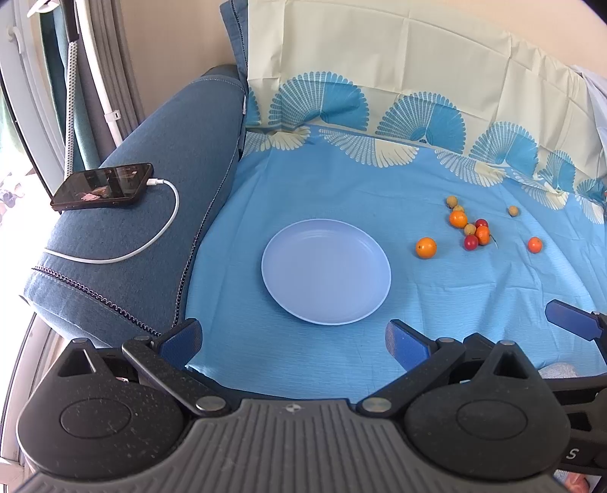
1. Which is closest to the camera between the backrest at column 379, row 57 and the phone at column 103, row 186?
Closer: the phone
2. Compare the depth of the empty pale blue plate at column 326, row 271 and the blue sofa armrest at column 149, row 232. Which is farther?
The empty pale blue plate, I'd say.
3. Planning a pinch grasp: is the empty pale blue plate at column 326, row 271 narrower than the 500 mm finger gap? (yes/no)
Yes.
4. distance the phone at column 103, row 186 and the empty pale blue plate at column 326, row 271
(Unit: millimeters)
Close to 343 mm.
